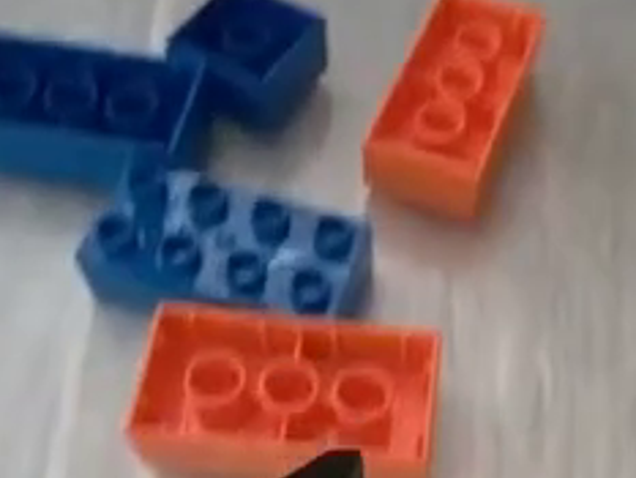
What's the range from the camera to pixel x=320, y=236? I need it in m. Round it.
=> around 0.22 m
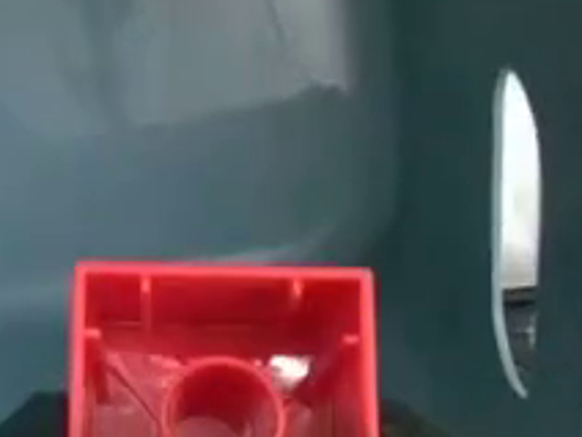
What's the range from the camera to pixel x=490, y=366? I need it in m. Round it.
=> around 0.18 m
